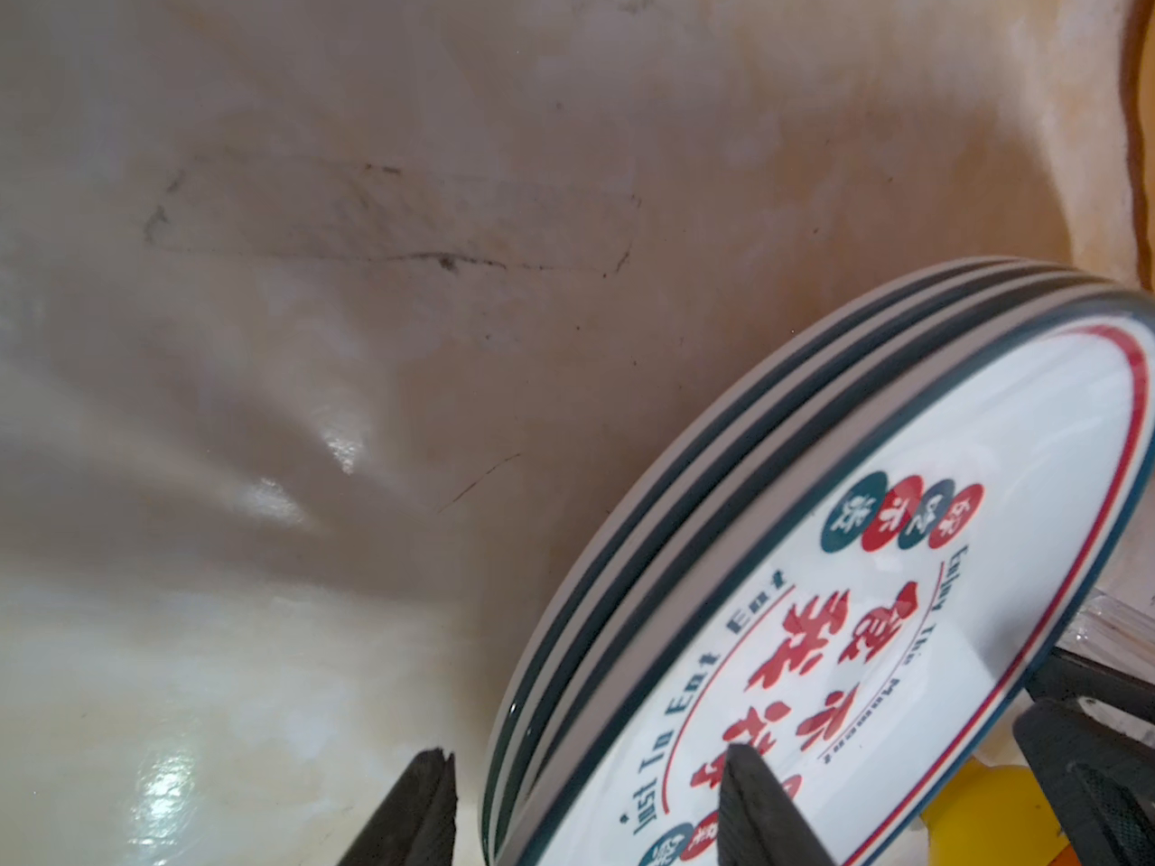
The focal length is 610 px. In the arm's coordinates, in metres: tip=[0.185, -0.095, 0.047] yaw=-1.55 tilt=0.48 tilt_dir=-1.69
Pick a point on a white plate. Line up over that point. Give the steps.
White plate: pixel (1031, 412)
Going straight down, the gripper lands at: (479, 606)
Offset right in the image ≈ 0.110 m
Offset up in the image ≈ 0.034 m
Image right, in the arm's axes = (cos(yaw), sin(yaw)) = (cos(-1.55), sin(-1.55)) = (0.021, -1.000)
Image up, in the arm's axes = (-sin(yaw), cos(yaw)) = (1.000, 0.021)
Move = offset right * image right + offset up * image up = 0.110 * (0.021, -1.000) + 0.034 * (1.000, 0.021) = (0.036, -0.109) m
Goal = tip + move = (0.185, -0.095) + (0.036, -0.109) = (0.221, -0.204) m
Length of the move = sqrt(0.036^2 + (-0.109)^2) = 0.115 m
Lined up to begin with (within 0.02 m)? 0.115 >= 0.02, so no
